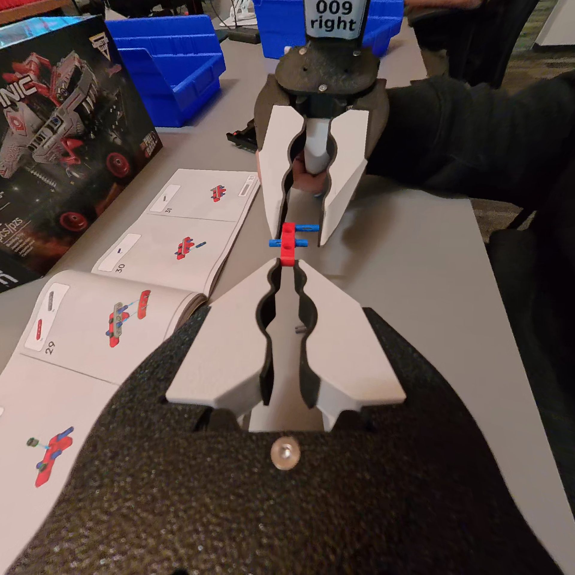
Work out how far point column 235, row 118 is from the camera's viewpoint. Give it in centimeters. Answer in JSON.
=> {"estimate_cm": 42.4}
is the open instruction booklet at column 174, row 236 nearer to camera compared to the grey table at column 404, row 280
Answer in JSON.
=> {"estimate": false}
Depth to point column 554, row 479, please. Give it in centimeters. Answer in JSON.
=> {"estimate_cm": 13.2}
